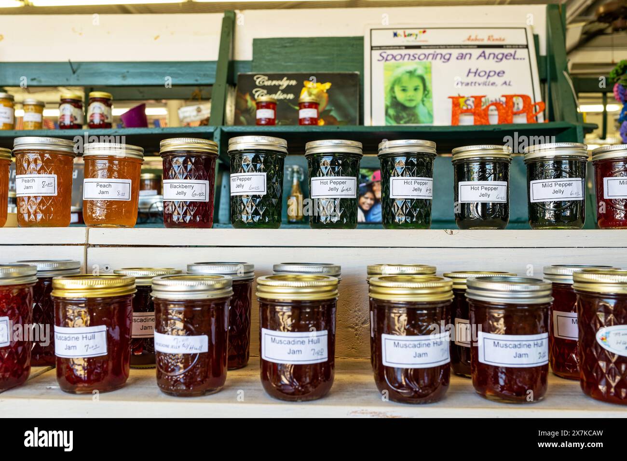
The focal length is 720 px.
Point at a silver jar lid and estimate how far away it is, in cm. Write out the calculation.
Pixel: (192, 287)
Endpoints: (152, 287), (232, 287)
Apparent size = 232 - 152 = 80 px
Actual size: about 7.1 cm
Depth = focal length * actual size / apparent size = 720 * 7.1 / 80 = 63.9 cm
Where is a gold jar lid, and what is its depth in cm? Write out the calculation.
Pixel: (93, 286)
Endpoints: (52, 287), (134, 285)
Apparent size = sqrt((134 - 52)^2 + (287 - 285)^2) = 82 px
Actual size: about 7.5 cm
Depth = focal length * actual size / apparent size = 720 * 7.5 / 82 = 65.9 cm
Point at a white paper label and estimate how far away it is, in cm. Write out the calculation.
Pixel: (513, 349)
Endpoints: (479, 348), (548, 350)
Apparent size = sqrt((548 - 479)^2 + (350 - 348)^2) = 69 px
Actual size: about 6.0 cm
Depth = focal length * actual size / apparent size = 720 * 6.0 / 69 = 62.6 cm
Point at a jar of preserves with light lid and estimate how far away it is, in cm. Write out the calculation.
Pixel: (44, 181)
Endpoints: (43, 137), (44, 226)
Apparent size = sqrt((44 - 43)^2 + (226 - 137)^2) = 89 px
Actual size: about 9.6 cm
Depth = focal length * actual size / apparent size = 720 * 9.6 / 89 = 77.7 cm
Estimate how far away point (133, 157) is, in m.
0.779
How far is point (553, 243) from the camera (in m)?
0.757
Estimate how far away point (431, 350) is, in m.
0.629
